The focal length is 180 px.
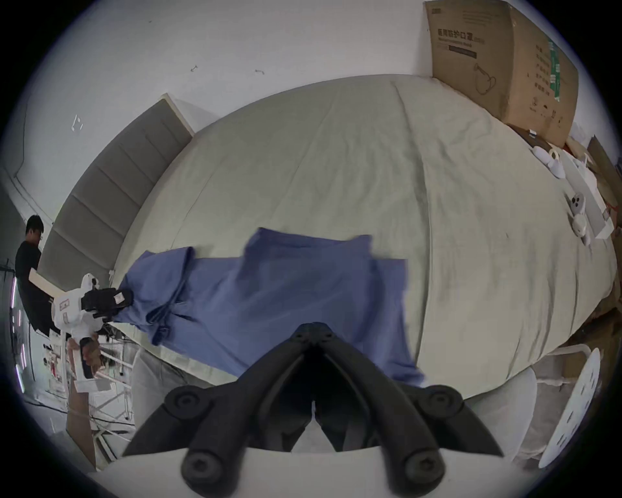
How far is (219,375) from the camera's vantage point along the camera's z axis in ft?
0.603

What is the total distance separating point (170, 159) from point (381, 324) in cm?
117.7

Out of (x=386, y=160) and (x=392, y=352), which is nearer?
(x=392, y=352)

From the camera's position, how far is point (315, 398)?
0.074m

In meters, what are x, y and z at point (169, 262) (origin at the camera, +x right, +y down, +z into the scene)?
(-0.280, 0.026, 0.294)

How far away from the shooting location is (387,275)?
182 mm

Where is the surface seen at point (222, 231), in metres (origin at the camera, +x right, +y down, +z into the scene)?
(-0.156, -0.032, 0.298)

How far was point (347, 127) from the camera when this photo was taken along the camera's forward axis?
0.355 metres

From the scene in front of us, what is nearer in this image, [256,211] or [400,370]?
[400,370]

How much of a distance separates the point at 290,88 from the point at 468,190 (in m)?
1.003

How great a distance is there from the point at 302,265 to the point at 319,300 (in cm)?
4.7

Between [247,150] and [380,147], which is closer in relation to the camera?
[380,147]

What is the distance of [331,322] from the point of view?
6.63 inches

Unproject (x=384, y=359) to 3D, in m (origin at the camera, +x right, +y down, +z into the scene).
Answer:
(0.067, 0.100, 0.140)

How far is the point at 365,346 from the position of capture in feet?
0.491

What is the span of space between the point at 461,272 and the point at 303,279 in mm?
183

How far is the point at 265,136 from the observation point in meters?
0.441

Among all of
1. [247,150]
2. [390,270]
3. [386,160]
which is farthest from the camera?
[247,150]

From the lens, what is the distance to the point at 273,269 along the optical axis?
0.216 meters

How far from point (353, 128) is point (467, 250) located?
1.105 feet

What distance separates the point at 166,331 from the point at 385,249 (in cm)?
35.6

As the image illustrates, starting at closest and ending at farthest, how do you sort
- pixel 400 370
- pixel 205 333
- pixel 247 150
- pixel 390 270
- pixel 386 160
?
1. pixel 400 370
2. pixel 390 270
3. pixel 205 333
4. pixel 386 160
5. pixel 247 150

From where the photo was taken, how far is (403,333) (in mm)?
151
